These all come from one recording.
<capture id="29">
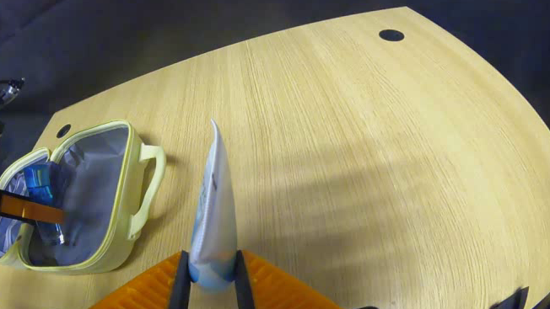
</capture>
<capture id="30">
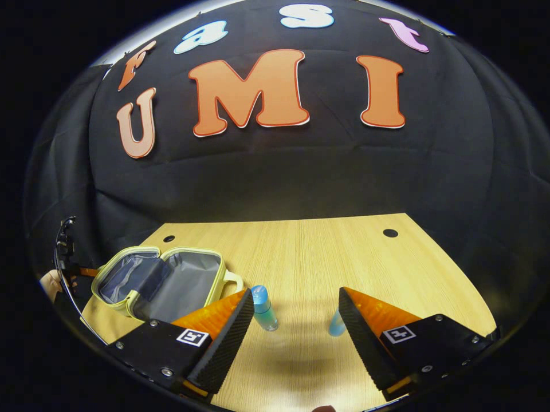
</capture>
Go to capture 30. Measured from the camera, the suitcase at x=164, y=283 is 400 mm away.
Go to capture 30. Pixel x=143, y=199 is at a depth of 692 mm.
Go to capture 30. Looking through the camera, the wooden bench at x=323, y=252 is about 493 mm away.
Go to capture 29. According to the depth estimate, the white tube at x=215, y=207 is 124 mm from the camera.
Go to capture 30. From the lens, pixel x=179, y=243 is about 628 mm away.
